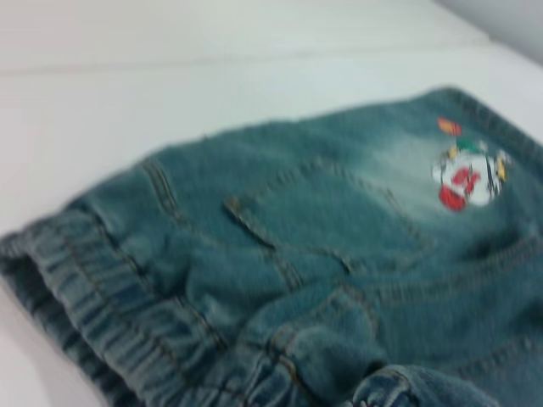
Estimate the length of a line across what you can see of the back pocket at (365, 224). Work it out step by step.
Real size ≈ 13.1 cm
Edge pixels: (254, 189), (431, 245)
Apparent size = √((431 − 254)² + (245 − 189)²) = 186 px
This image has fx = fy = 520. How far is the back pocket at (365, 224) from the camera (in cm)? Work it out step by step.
Depth = focal length × real size / apparent size = 520 × 13.1 / 186 = 36.6 cm
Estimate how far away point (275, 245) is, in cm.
32.0
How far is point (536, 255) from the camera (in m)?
0.35
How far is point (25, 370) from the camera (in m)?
0.22
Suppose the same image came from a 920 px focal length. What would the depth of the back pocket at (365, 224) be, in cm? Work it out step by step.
Depth = focal length × real size / apparent size = 920 × 13.1 / 186 = 64.8 cm
